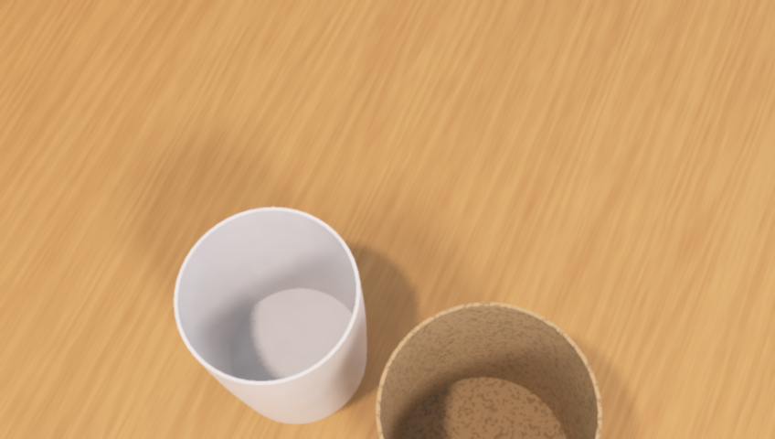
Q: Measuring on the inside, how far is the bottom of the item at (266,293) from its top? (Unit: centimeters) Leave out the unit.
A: 8.5
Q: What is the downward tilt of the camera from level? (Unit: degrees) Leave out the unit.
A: 67
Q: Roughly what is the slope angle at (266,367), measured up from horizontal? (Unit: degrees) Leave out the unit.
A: 0
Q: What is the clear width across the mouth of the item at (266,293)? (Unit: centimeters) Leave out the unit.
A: 7.3
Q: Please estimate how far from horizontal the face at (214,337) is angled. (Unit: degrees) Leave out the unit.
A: 86
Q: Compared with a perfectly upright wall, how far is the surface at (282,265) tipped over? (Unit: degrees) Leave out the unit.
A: 4
